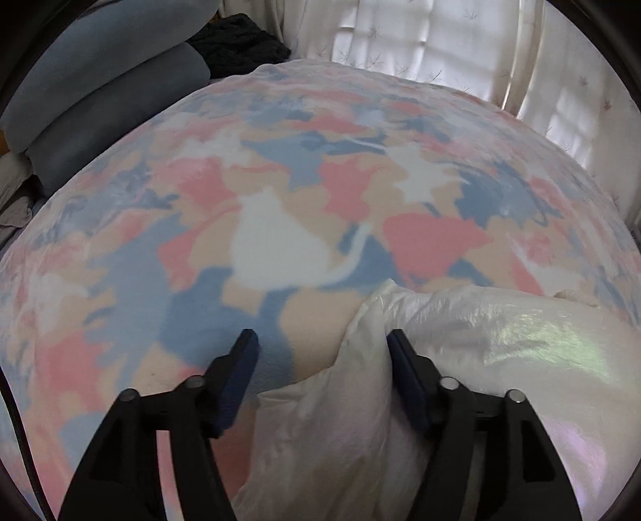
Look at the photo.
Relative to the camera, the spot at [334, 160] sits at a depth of 267 millimeters.
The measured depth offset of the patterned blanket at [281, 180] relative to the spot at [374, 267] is 61 millimeters.
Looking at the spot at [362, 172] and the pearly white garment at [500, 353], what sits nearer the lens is the pearly white garment at [500, 353].
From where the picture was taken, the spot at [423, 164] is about 268 millimeters away.
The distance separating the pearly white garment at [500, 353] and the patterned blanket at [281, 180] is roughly 244 millimeters.
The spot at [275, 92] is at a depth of 398 millimeters.
